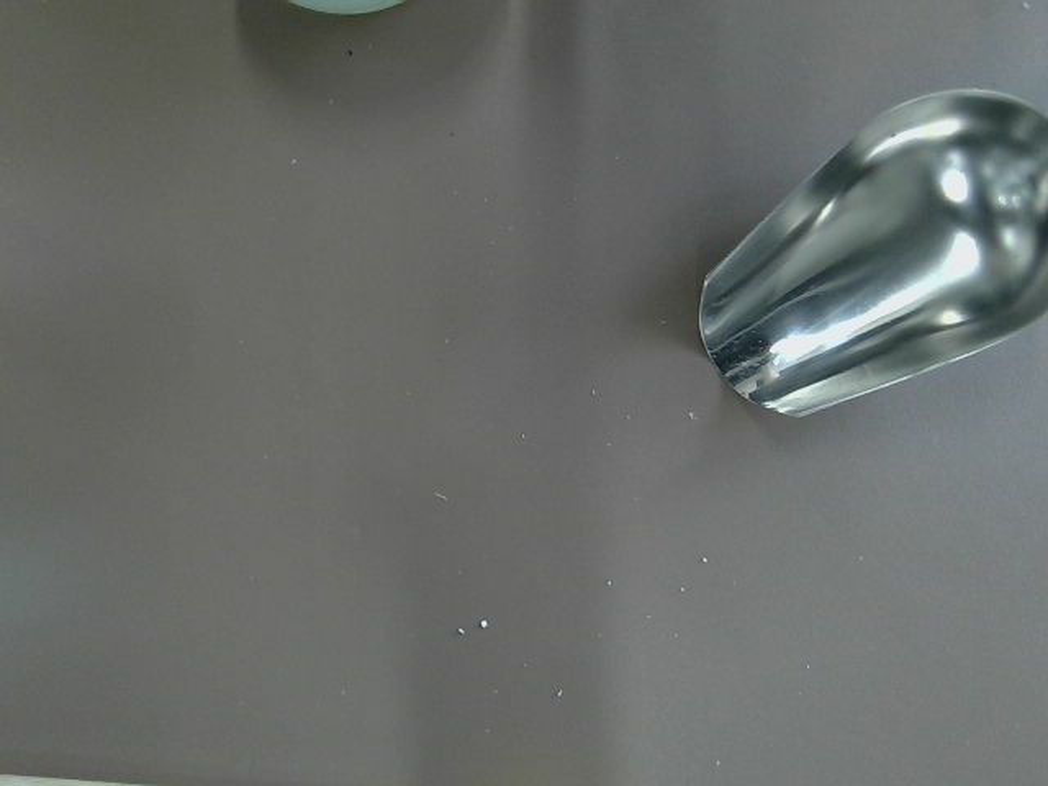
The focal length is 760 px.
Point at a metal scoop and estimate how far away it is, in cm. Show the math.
Pixel: (901, 262)
Opposite edges: (844, 147), (927, 369)
Size in pixels = sqrt((927 - 844)^2 + (369 - 147)^2) = 237 px
Real size: about 9.3 cm
Distance = focal length * real size / size in pixels = 760 * 9.3 / 237 = 29.8 cm
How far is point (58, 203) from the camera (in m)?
0.380
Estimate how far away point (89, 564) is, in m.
0.370
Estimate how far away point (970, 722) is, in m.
0.311
